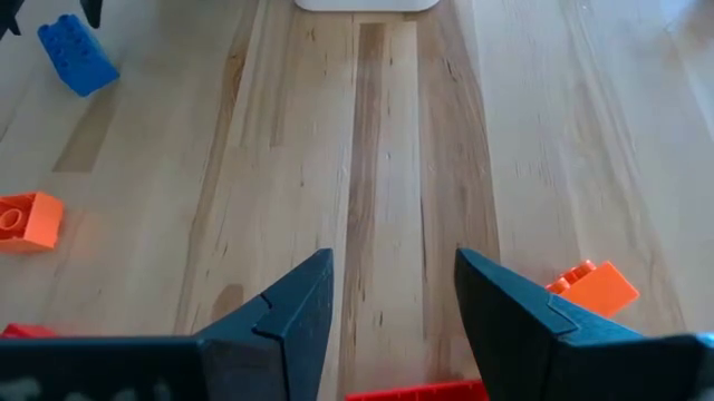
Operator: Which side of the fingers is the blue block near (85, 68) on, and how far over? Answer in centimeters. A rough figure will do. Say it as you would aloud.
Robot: left: twenty-two centimetres
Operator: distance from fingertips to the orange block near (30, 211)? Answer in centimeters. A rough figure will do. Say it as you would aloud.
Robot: twenty-four centimetres
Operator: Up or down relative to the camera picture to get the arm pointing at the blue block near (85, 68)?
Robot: up
